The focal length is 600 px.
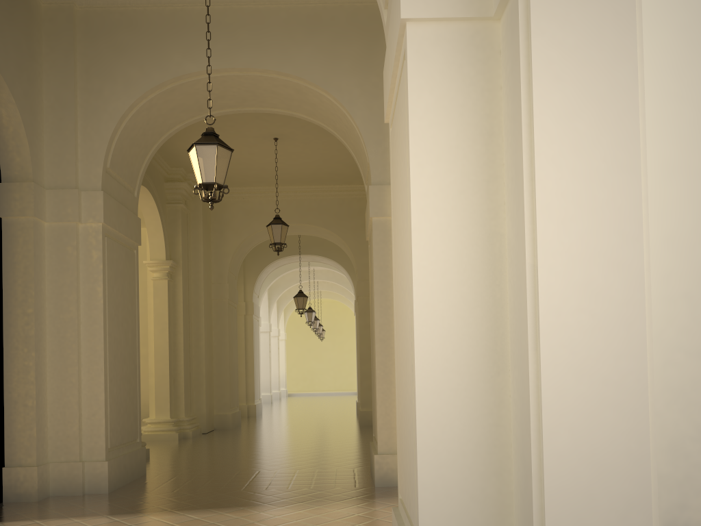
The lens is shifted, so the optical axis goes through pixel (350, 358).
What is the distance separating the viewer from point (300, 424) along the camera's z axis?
17.5 m

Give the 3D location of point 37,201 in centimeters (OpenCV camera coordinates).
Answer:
(-398, -200, 761)

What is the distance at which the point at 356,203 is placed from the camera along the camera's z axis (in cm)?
1655

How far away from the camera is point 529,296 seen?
3118 mm

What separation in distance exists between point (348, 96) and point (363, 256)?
8526 mm

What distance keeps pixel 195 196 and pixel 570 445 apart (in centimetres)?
1425

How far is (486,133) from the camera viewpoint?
3.50 meters

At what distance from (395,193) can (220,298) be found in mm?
12584

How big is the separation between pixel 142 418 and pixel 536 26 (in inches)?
785

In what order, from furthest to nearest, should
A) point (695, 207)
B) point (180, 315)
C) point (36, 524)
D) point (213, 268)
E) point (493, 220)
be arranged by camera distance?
1. point (213, 268)
2. point (180, 315)
3. point (36, 524)
4. point (695, 207)
5. point (493, 220)

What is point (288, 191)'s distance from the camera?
16.4 metres

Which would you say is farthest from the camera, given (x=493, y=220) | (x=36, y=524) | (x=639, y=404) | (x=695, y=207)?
(x=36, y=524)

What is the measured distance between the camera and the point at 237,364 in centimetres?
1773

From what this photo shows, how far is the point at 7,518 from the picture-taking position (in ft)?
21.6

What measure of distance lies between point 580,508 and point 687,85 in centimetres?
389

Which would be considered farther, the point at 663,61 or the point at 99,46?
the point at 99,46

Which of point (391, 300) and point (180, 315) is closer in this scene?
point (391, 300)

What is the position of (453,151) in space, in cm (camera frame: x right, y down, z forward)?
(60, -121, 349)

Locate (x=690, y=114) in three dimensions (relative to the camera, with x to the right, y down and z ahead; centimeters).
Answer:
(279, -200, 493)

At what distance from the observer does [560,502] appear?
3062 mm

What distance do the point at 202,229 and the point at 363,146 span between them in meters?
8.34

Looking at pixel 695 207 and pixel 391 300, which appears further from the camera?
pixel 391 300

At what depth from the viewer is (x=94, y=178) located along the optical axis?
315 inches
